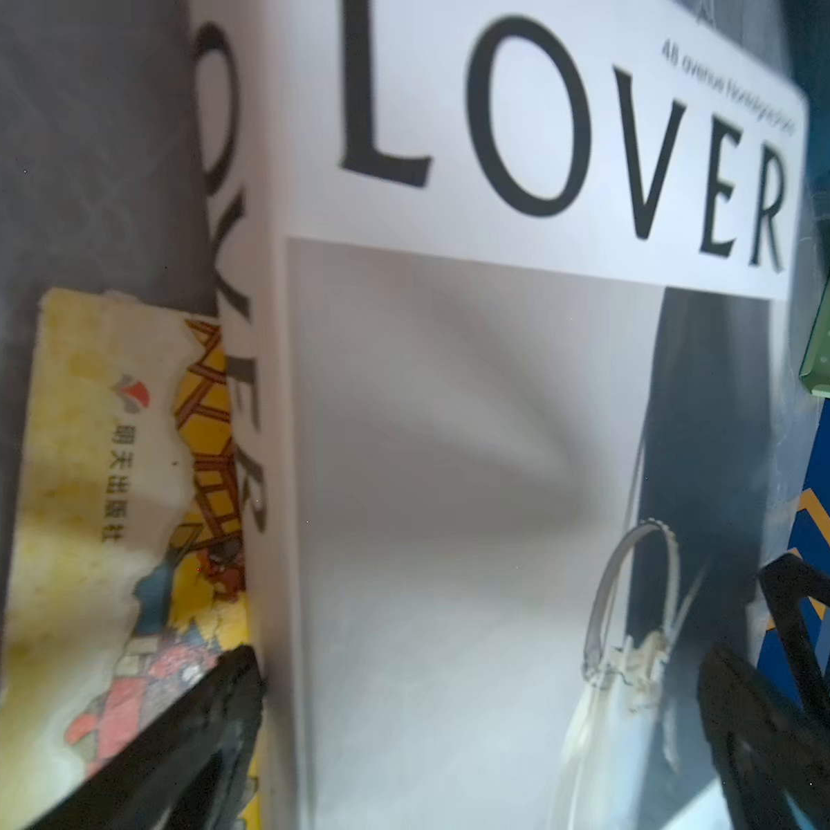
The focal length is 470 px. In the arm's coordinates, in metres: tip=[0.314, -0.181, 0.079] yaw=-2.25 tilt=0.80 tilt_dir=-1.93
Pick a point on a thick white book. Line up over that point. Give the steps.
Thick white book: pixel (483, 174)
Going straight down, the gripper lands at: (455, 656)
Error right in the image ≈ 0.010 m
Error up in the image ≈ 0.090 m
Image right, in the arm's axes = (cos(yaw), sin(yaw)) = (cos(-2.25), sin(-2.25)) = (-0.628, -0.778)
Image up, in the arm's axes = (-sin(yaw), cos(yaw)) = (0.778, -0.628)
Move = error right × image right + error up × image up = 0.010 × (-0.628, -0.778) + 0.090 × (0.778, -0.628) = (0.064, -0.064) m
Target = tip + move = (0.314, -0.181) + (0.064, -0.064) = (0.378, -0.245) m
Distance to move = √(0.064² + (-0.064)²) = 0.091 m
Already lined up (within 0.02 m)? 0.091 ≥ 0.02, so no
